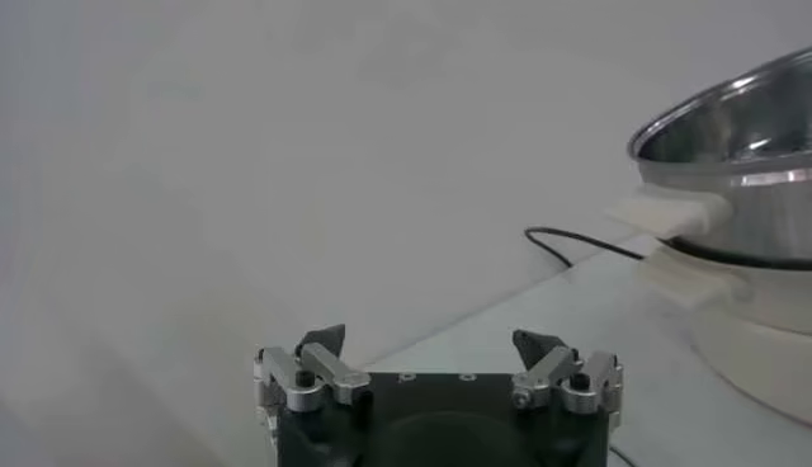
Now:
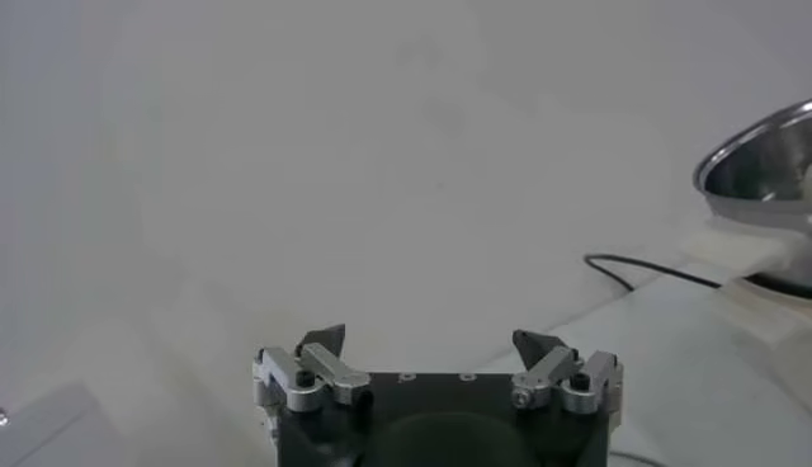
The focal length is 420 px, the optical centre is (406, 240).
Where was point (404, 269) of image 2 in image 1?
[340, 239]
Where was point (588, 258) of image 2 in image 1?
[527, 231]
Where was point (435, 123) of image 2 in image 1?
[377, 85]
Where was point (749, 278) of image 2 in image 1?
[670, 243]
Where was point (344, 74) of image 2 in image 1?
[278, 23]
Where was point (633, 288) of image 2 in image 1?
[571, 264]
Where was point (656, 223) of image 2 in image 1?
[595, 201]
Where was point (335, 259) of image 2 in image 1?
[266, 226]
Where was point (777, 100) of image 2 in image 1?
[711, 86]
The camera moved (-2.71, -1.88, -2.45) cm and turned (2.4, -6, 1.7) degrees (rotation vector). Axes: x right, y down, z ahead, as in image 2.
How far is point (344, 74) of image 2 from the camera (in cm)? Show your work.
Match in image 1: (278, 23)
Lens distortion: small
Corrected for the turn = (278, 23) rotated by (-2.4, 6, -1.7) degrees = (321, 53)
Parallax in x = 321 - 344 = -23 px
Pixels from centre = 321 - 406 = -85 px
Depth = (focal length * move right - pixels from centre * move ahead) / parallax = (420 * (-2.71) - (-85) * (-2.45)) / (-23) = (-1138.2 - 208.25) / (-23) = -1346.45 / (-23) = 58.5 cm
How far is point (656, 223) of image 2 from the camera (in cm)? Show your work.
Match in image 1: (595, 201)
Lens distortion: small
Corrected for the turn = (595, 201) rotated by (-2.4, 6, -1.7) degrees = (649, 210)
Parallax in y = 210 - 223 = -13 px
Pixels from centre = 210 - 240 = -30 px
Depth = (focal length * move down - pixels from centre * move ahead) / parallax = (420 * (-1.88) - (-30) * (-2.45)) / (-13) = (-789.6 - 73.5) / (-13) = -863.1 / (-13) = 66.4 cm
